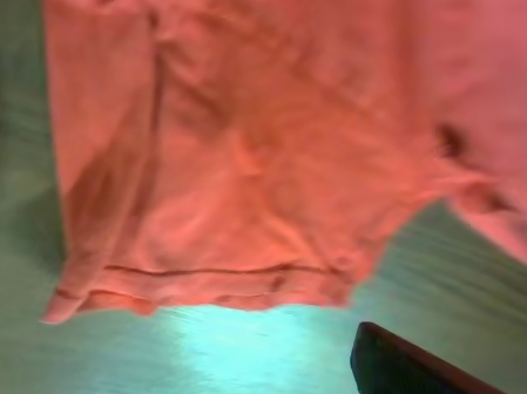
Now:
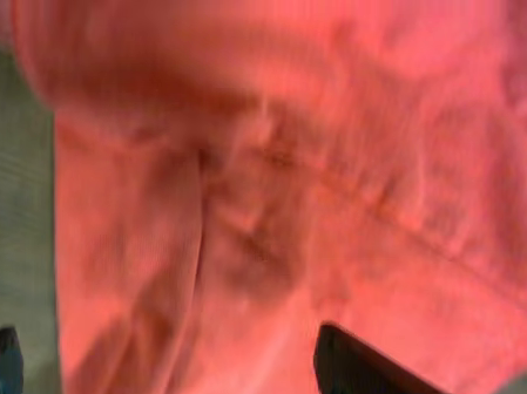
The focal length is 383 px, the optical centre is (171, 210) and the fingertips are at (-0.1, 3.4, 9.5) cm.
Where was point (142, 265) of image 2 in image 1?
[112, 108]
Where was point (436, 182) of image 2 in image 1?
[346, 45]
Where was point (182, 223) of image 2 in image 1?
[140, 73]
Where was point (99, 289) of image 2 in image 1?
[82, 128]
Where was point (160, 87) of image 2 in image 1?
out of view
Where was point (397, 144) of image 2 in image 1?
[313, 13]
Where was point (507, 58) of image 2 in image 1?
out of view
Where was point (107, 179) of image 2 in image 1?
[83, 36]
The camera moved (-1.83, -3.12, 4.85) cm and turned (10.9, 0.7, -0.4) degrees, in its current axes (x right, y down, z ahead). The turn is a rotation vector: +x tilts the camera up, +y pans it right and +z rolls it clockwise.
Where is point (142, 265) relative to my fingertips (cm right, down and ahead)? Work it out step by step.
Match in image 1: (112, 108)
Lens distortion: small
Without the rotation = (112, 108) rotated by (-10.9, -0.7, 0.4) degrees = (110, 183)
Parallax in y = 183 - 265 = -82 px
Pixels from centre = 183 - 210 = -27 px
Depth = (focal length × move down - pixels from centre × move ahead) / parallax = (383 × (-3.12) - (-27) × 4.85) / (-82) = (-1194.96 - (-130.95)) / (-82) = -1064.01 / (-82) = 13.0 cm
Right of the camera = (x - centre x) × depth / focal length = (142 - 171) × 13.0 / 383 = -1.0 cm
Down from the camera = (y - centre y) × depth / focal length = (265 - 210) × 13.0 / 383 = 1.9 cm
Offset = (right, down, depth) - fingertips = (-1.0, 1.9, 13.0) - (-0.1, 3.4, 9.5) = (-0.9, -1.5, 3.5) cm
Between the fingers? no
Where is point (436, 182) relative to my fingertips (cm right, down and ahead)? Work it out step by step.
Match in image 1: (346, 45)
Lens distortion: small
Without the rotation = (346, 45) rotated by (-10.9, -0.7, 0.4) degrees = (331, 127)
Parallax in x = 331 - 436 = -105 px
Pixels from centre = 331 - 171 = 160 px
Depth = (focal length × move right - pixels from centre × move ahead) / parallax = (383 × (-1.83) - 160 × 4.85) / (-105) = (-700.89 - 776) / (-105) = -1476.89 / (-105) = 14.1 cm
Right of the camera ≈ 9.9 cm
Down from the camera ≈ -1.1 cm
Offset = (right, down, depth) - fingertips = (9.9, -1.1, 14.1) - (-0.1, 3.4, 9.5) = (10.0, -4.5, 4.6) cm
Between the fingers? no
